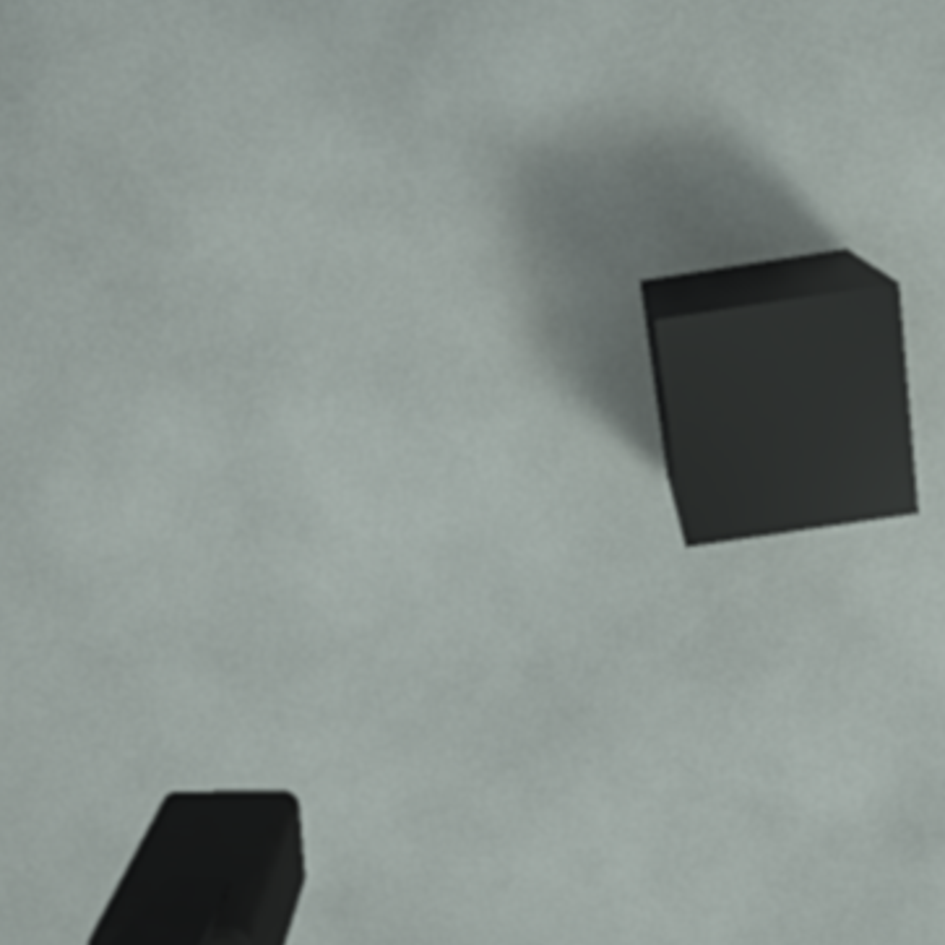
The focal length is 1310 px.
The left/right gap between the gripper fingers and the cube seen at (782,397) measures 1.7 centimeters to the right.
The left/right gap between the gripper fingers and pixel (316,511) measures 4.9 centimeters to the left.
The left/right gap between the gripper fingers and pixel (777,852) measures 2.5 centimeters to the right.
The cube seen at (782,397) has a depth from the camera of 16.7 centimeters.
